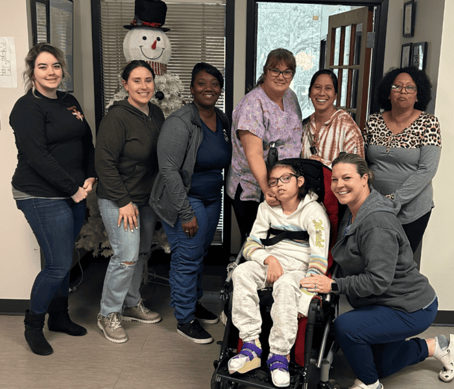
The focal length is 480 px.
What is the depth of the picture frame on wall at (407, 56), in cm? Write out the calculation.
Endpoints: (407, 43), (405, 66)
Actual size ≈ 16.7 cm
Size in the image = √((407 - 405)² + (66 - 43)²) = 23 px
Depth = focal length × actual size / size in the image = 480 × 16.7 / 23 = 348.5 cm
